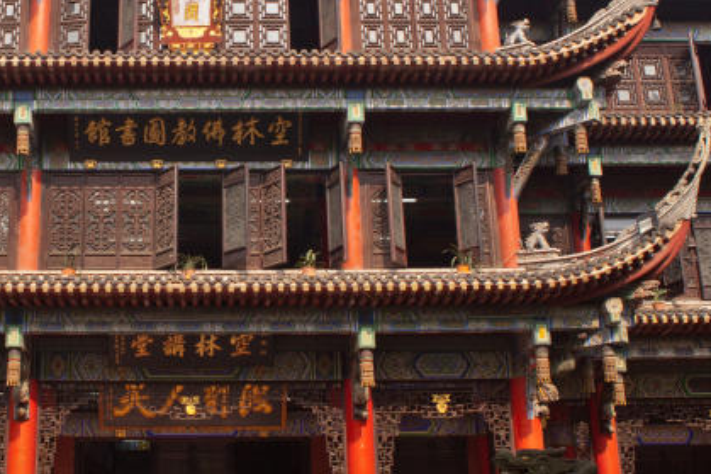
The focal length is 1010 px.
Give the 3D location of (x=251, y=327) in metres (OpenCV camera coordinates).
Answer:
(-1.62, 1.40, 15.75)

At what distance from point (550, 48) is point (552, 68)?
0.41 metres

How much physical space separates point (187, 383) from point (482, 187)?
588 centimetres

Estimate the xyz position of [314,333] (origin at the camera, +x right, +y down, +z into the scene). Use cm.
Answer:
(-67, 152, 1616)

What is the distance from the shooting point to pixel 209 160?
17.3 m

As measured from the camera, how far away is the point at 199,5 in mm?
17829

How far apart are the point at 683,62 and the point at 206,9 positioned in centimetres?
950

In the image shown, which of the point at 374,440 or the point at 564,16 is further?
the point at 564,16

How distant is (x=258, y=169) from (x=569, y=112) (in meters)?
5.30

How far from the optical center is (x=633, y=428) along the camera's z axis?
1812 centimetres

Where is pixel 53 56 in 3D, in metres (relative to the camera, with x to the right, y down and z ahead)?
(-4.93, -2.95, 15.90)

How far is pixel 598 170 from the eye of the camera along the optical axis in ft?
61.9

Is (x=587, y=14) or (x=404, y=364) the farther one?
(x=587, y=14)

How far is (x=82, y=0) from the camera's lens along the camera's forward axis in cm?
1785

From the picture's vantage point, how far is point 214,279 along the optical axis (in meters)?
15.1

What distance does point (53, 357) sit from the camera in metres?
16.0

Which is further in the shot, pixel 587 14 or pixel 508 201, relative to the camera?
pixel 587 14

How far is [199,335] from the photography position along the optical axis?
52.4 feet

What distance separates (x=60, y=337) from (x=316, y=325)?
418 centimetres

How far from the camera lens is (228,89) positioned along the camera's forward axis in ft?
55.3

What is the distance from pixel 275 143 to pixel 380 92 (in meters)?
1.98
